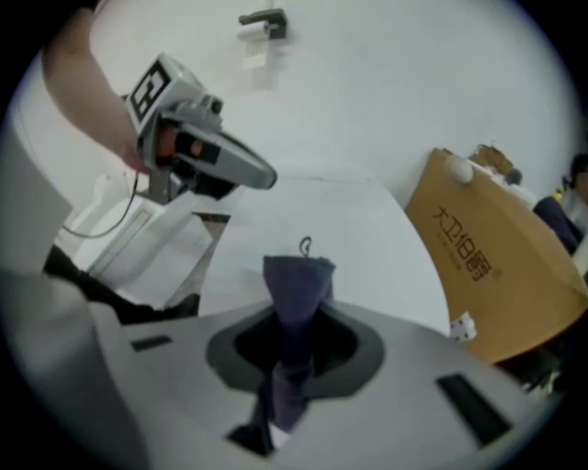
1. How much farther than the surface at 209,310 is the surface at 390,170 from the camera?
44.4 centimetres
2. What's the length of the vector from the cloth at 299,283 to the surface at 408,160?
80.1 centimetres
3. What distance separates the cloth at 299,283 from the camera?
9.4 centimetres
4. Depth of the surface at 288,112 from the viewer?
48.0 centimetres
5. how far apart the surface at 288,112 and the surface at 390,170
55.4 centimetres
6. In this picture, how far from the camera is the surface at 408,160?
52.6 centimetres
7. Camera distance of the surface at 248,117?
50.0 centimetres
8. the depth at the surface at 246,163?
11.5 centimetres
